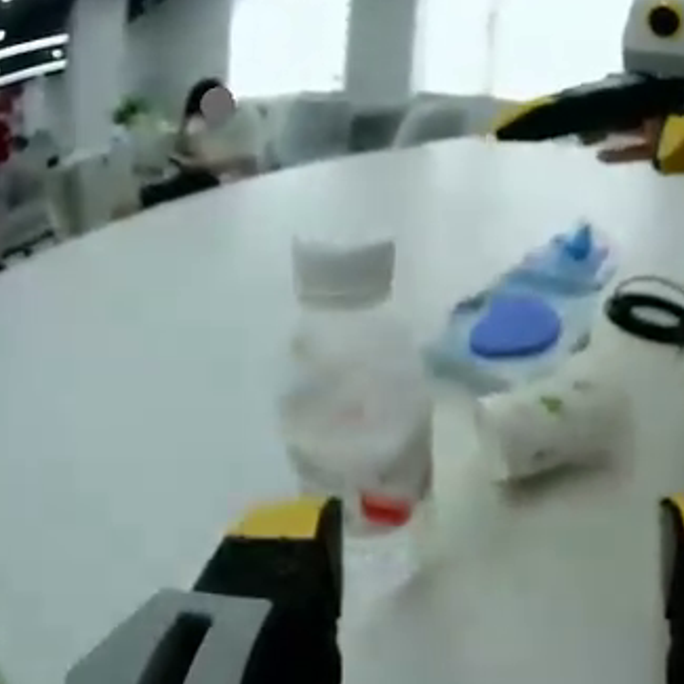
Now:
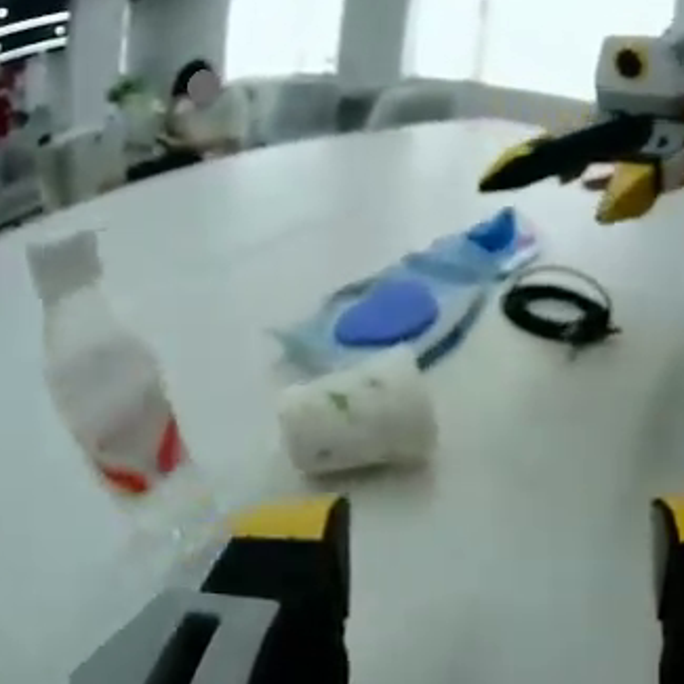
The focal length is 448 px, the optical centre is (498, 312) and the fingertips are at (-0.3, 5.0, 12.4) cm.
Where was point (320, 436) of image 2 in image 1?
[535, 439]
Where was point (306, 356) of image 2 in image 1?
[456, 369]
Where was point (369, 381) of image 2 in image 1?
[573, 385]
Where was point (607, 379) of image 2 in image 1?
out of view
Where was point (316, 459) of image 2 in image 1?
[532, 462]
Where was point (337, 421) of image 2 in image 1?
[550, 424]
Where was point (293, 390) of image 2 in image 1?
[492, 399]
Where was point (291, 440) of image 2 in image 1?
[505, 445]
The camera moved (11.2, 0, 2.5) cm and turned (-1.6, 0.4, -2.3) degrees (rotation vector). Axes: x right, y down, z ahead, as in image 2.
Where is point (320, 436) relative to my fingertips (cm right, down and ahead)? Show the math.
In image 1: (535, 439)
Lens distortion: too large to triangulate
Depth by eye ≈ 22.0 cm
Right of the camera ≈ -9.5 cm
Down from the camera ≈ 6.6 cm
From the fingertips = (right, down, depth) - fingertips = (-9.5, 6.6, 22.0) - (-0.3, 5.0, 12.4) = (-9.2, 1.6, 9.6) cm
Would the fingertips close on that exact spot? no
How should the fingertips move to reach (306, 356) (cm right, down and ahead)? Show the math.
In image 1: (456, 369)
Lens distortion: too large to triangulate
Depth by eye ≈ 31.6 cm
Right of the camera ≈ -14.5 cm
Down from the camera ≈ 3.3 cm
From the fingertips = (right, down, depth) - fingertips = (-14.5, 3.3, 31.6) - (-0.3, 5.0, 12.4) = (-14.2, -1.7, 19.2) cm
Would the fingertips close on that exact spot? no
